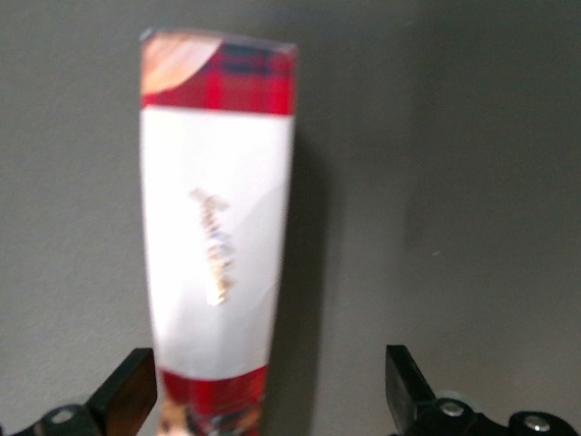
Depth check: is the red cookie box @ (x=217, y=248) in front of the point at (x=70, y=166) from the camera's point of view?
yep
If you measured from the camera, would the point at (x=249, y=5) or the point at (x=209, y=394) be closer?
the point at (x=209, y=394)
Which of the two, the point at (x=46, y=6) or the point at (x=498, y=391), is further from the camera?
the point at (x=498, y=391)
